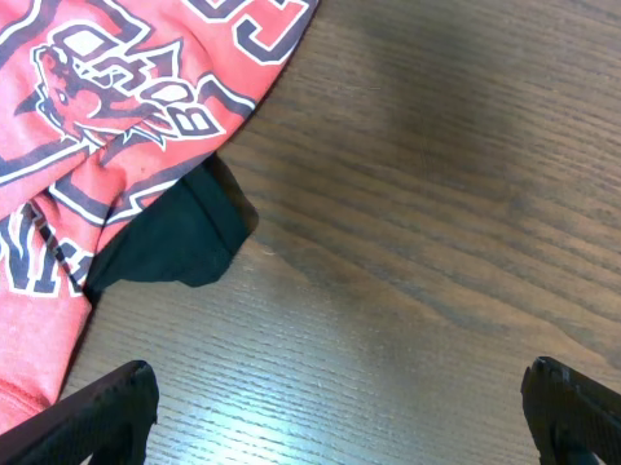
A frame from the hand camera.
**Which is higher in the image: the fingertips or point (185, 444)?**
In the image, the fingertips appear higher than point (185, 444).

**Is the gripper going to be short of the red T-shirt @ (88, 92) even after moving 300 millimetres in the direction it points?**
No

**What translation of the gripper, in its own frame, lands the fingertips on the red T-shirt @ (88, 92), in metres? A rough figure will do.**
Move 0.12 metres left, 0.05 metres up and 0.14 metres forward.

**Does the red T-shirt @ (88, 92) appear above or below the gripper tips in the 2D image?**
The red T-shirt @ (88, 92) appears above the gripper tips in the 2D image.

